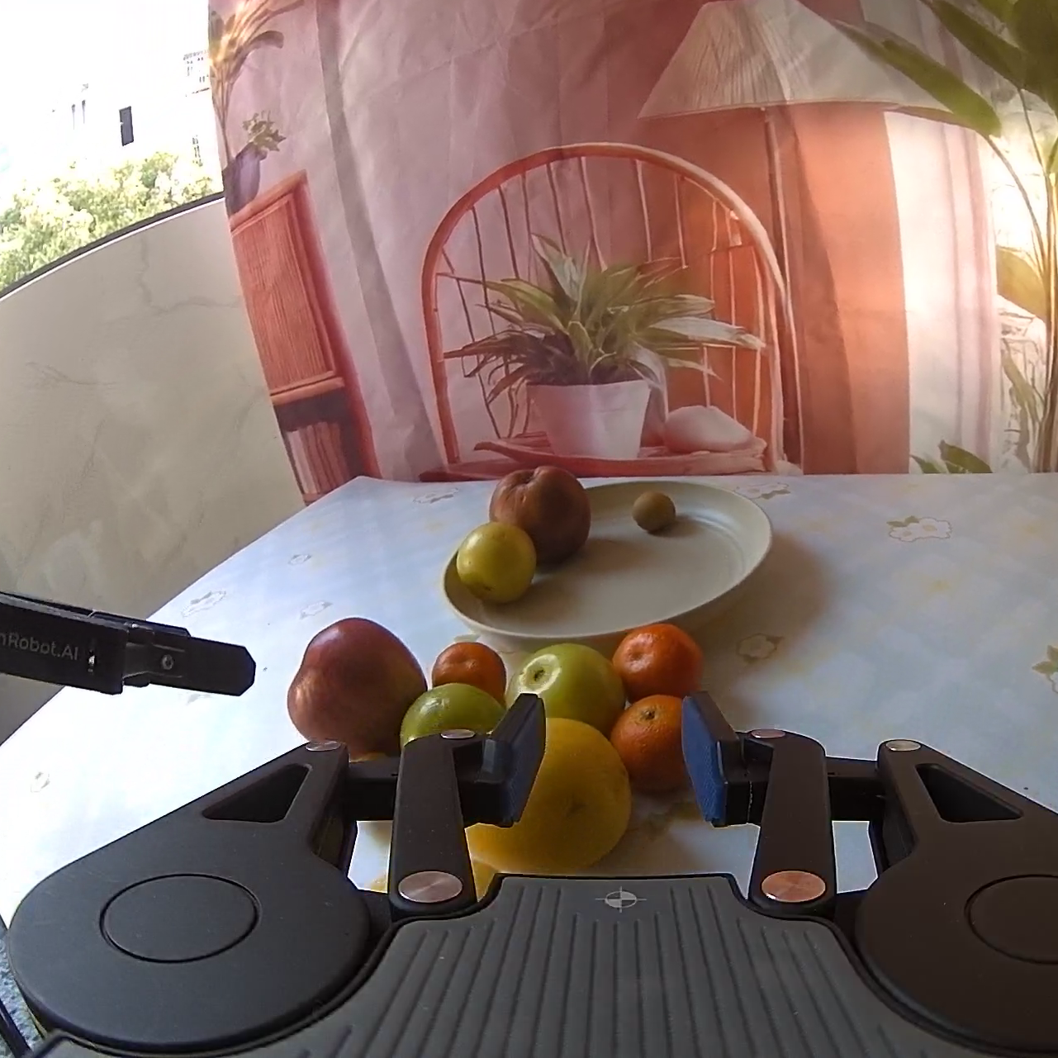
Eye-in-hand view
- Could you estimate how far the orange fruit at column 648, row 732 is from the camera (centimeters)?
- Approximately 21.5 cm.
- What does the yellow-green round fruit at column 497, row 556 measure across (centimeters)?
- Maybe 4.6 cm.
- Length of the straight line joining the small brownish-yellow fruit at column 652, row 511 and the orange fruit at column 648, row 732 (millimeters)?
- 217 mm or so.
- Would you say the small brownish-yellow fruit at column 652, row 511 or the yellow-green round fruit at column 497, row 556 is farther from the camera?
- That would be the small brownish-yellow fruit.
